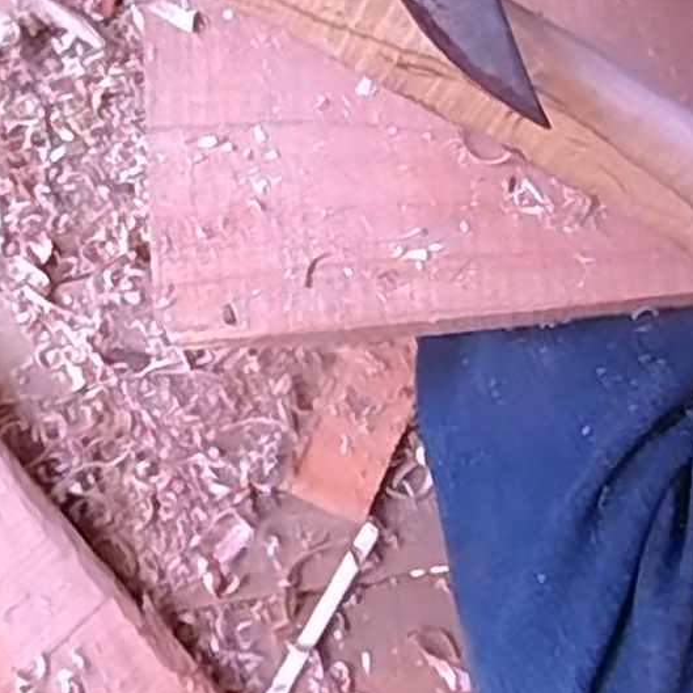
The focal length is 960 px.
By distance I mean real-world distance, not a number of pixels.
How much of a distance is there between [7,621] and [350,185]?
0.930 ft

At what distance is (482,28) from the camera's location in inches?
7.78

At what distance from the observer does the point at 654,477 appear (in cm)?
30.2

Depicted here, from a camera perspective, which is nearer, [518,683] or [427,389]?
[518,683]

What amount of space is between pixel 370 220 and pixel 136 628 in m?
0.254

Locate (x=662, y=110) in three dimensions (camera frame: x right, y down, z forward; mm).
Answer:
(79, -59, 234)

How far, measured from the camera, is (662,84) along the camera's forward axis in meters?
0.333

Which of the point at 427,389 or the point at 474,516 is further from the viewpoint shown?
the point at 427,389

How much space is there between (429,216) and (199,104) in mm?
102

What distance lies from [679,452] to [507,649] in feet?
0.268

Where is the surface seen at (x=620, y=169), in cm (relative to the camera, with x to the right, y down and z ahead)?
(7.1, -4.6, 24.3)

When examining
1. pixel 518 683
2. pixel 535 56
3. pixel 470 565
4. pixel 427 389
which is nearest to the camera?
pixel 535 56

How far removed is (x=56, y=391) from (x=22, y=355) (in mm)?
27

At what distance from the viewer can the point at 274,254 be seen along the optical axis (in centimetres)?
35.1

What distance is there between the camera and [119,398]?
0.517 m

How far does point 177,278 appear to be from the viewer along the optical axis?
35.9 cm

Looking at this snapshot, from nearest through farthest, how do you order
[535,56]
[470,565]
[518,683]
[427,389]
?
[535,56] < [518,683] < [470,565] < [427,389]

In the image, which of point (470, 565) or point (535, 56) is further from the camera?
point (470, 565)

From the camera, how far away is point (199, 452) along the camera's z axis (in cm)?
51.6

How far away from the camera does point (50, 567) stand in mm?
487

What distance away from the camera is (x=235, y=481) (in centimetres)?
51.3

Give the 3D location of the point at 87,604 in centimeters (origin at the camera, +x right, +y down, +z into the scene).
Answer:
(-12.5, 12.2, 48.7)

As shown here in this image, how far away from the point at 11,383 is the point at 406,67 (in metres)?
0.362
